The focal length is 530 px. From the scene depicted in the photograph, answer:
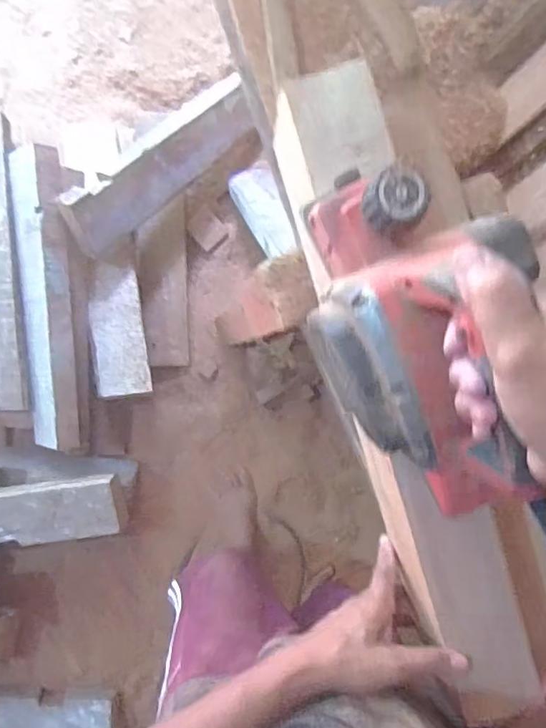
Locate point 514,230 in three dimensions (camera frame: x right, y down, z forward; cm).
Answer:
(15.8, -8.2, 37.2)

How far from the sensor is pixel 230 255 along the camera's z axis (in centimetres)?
124.5

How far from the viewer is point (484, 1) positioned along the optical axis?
3.146 ft

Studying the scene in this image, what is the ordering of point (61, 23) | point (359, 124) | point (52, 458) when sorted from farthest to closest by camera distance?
1. point (61, 23)
2. point (52, 458)
3. point (359, 124)

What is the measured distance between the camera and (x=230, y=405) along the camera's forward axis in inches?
48.64

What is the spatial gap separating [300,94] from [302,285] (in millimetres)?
154

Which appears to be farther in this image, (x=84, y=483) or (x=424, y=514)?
(x=84, y=483)

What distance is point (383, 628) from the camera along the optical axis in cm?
41.3

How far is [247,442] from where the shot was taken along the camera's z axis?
4.076 ft

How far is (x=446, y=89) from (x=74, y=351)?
823 mm

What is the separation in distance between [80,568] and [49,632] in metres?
0.155

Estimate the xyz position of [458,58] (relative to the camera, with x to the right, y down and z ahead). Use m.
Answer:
(0.310, -0.494, 1.008)

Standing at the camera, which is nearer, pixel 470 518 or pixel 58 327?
pixel 470 518

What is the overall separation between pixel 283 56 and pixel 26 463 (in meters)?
0.904

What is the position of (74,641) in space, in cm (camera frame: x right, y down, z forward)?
(-45.3, 63.5, 111.3)

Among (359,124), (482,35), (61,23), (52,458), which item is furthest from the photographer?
(61,23)

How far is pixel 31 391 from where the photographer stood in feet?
3.451

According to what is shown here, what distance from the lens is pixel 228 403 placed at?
123.6cm

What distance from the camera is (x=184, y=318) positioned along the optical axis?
1210 mm

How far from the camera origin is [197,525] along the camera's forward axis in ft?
3.995

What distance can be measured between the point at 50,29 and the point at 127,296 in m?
0.609

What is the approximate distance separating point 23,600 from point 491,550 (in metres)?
1.052

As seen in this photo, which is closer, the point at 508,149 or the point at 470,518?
the point at 470,518
